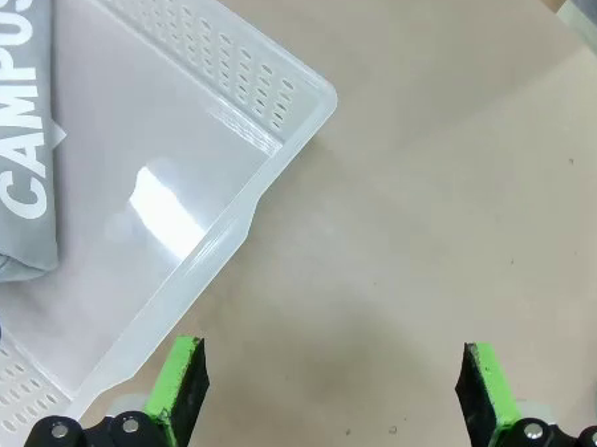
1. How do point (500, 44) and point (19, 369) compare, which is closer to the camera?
point (19, 369)
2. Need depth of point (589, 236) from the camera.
approx. 24.5 cm
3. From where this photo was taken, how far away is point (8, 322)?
approx. 24.3 cm
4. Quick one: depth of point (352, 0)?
approx. 26.9 cm
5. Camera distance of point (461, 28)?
approx. 26.5 cm
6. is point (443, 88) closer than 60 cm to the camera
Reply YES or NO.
YES
